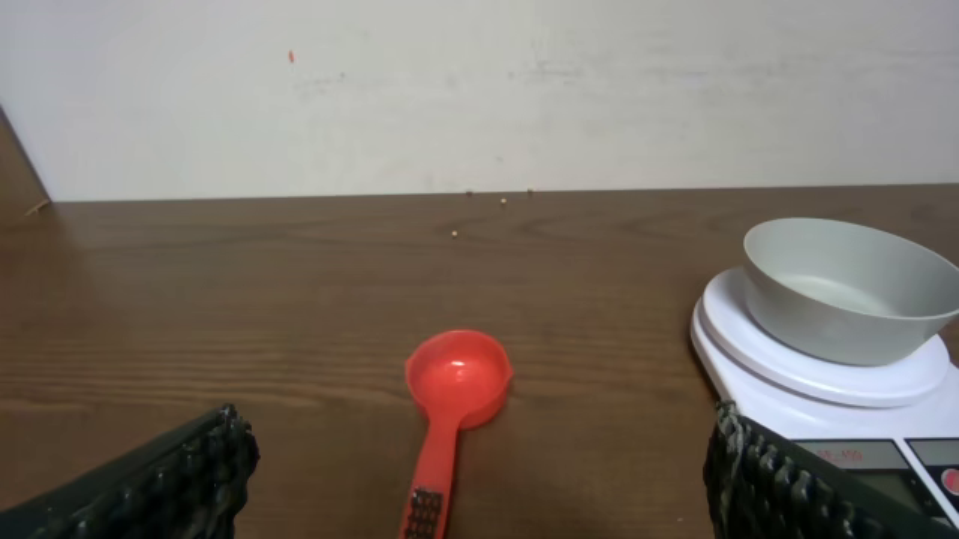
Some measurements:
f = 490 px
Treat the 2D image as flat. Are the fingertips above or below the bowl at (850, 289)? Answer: Below
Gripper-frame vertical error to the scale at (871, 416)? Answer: 123 mm down
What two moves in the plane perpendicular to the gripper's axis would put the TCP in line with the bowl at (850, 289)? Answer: 261 mm to the right / 91 mm down
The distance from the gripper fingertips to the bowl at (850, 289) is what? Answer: Approximately 360 mm
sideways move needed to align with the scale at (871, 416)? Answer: 221 mm to the right
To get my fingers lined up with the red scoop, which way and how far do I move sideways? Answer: 17 mm to the left
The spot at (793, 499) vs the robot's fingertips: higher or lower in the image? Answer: Lower
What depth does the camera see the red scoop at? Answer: Approximately 325 mm
